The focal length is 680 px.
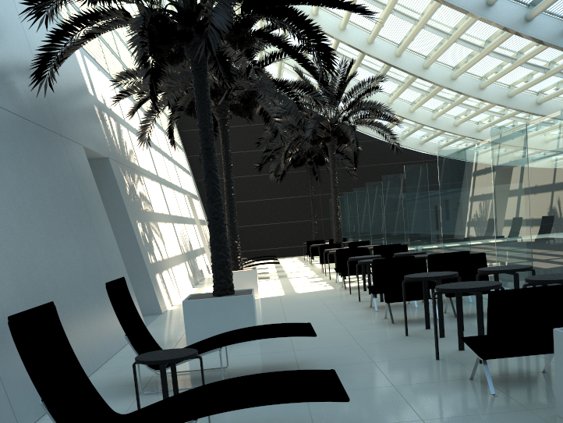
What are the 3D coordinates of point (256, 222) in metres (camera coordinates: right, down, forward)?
(-1.28, 0.60, 34.69)

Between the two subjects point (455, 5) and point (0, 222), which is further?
point (455, 5)

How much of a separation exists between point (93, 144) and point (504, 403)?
9.55 metres

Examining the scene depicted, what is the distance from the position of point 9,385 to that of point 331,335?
469 cm

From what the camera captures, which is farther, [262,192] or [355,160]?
[262,192]

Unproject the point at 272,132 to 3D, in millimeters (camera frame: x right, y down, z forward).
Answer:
(-223, -1953, 17610)

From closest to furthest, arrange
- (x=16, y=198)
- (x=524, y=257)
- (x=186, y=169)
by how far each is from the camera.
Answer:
(x=16, y=198) < (x=524, y=257) < (x=186, y=169)

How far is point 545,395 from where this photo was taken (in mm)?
5354

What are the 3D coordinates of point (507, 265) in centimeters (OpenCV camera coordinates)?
(300, 72, 901)

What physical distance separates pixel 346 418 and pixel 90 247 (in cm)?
594

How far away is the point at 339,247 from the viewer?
71.3 ft

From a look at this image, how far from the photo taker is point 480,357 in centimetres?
575

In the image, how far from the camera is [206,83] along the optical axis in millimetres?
10099

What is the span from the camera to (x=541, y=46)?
17.5 meters

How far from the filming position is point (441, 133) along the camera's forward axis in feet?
100

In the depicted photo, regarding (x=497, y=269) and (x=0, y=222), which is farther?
(x=497, y=269)

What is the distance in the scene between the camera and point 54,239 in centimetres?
842

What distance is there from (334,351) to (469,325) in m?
2.15

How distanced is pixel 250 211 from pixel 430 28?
671 inches

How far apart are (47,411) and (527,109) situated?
68.8ft

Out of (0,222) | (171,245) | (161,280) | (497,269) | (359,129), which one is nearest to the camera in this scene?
(0,222)

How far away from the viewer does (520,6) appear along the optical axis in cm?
1622

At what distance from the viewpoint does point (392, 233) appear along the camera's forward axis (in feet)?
59.3
